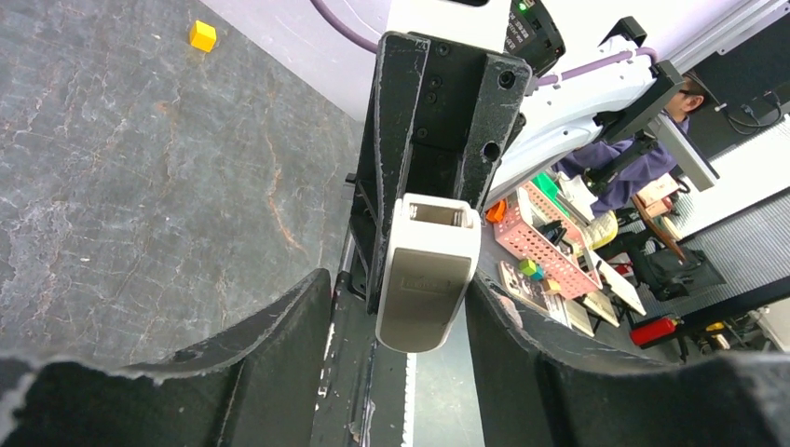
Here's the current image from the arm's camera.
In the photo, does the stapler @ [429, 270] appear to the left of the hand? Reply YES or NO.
NO
